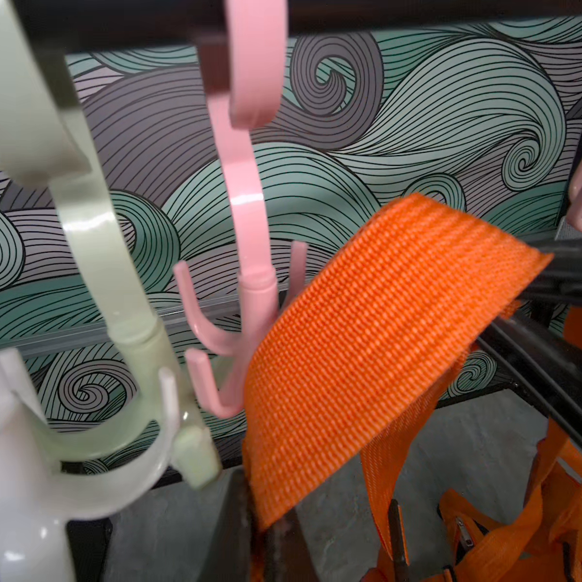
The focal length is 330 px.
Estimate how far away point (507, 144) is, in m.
0.634
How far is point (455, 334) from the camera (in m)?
0.067
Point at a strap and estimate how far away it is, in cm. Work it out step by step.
Pixel: (411, 332)
Edges: (291, 507), (455, 210)
Apparent size = sqrt((455 - 291)**2 + (507 - 210)**2) = 339 px
Physical size ~ 7.3 cm
Distance = focal length * physical size / apparent size = 330 * 7.3 / 339 = 7.1 cm
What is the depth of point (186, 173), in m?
0.540
